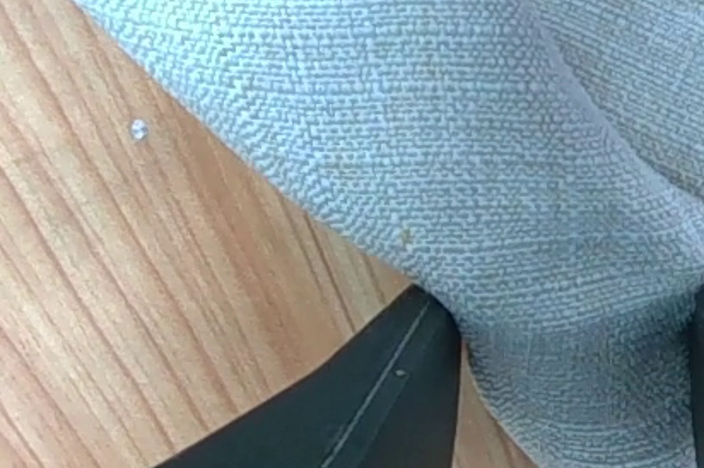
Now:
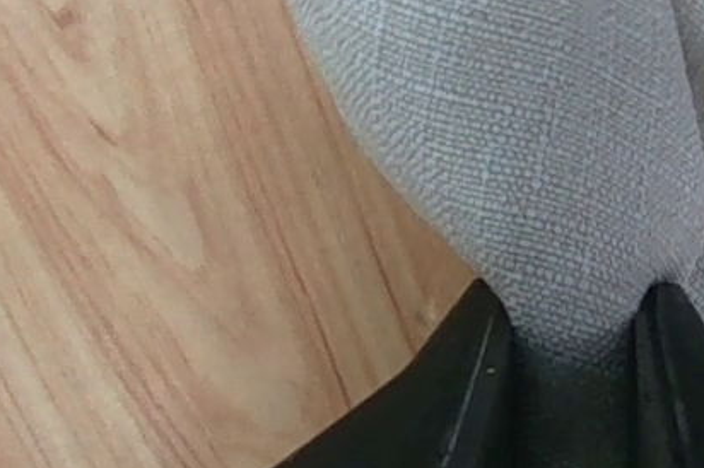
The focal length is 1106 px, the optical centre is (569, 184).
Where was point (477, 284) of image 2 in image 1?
on the gripper
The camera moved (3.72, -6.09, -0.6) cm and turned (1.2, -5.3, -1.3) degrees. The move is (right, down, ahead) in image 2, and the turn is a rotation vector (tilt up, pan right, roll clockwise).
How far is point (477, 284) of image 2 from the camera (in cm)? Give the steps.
In image 1: it moves with the camera, so can't triangulate
Estimated depth ≈ 13.8 cm
